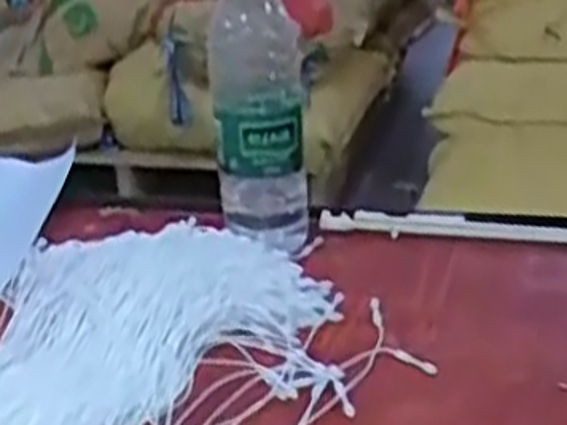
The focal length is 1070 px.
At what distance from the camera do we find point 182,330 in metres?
0.669

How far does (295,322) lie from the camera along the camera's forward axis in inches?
26.64

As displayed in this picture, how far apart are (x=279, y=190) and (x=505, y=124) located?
201.0 centimetres

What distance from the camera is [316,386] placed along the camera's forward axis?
0.618 meters

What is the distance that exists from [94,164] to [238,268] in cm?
219.3

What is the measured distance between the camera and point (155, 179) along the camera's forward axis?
9.288ft

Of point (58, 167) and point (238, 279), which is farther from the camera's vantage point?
point (58, 167)

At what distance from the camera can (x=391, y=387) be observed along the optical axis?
0.611 meters

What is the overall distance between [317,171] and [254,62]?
1.721 m

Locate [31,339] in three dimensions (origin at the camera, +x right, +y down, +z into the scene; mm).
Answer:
(-162, 82, 677)

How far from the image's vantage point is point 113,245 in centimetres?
76.2

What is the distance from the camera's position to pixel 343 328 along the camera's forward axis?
68.2 centimetres

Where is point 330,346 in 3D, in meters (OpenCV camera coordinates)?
(0.030, 0.084, 0.668)

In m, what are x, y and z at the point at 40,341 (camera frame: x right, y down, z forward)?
(-0.155, 0.082, 0.674)

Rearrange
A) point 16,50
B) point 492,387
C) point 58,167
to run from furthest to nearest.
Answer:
point 16,50 > point 58,167 > point 492,387

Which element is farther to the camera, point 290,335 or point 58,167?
point 58,167

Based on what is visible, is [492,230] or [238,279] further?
[492,230]

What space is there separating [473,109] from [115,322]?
2269 mm

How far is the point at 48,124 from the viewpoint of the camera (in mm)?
2813

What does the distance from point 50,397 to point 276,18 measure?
0.302 metres

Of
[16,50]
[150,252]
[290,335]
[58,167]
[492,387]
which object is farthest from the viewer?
[16,50]

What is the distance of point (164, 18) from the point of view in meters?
2.571

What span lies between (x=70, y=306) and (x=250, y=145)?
17.3cm
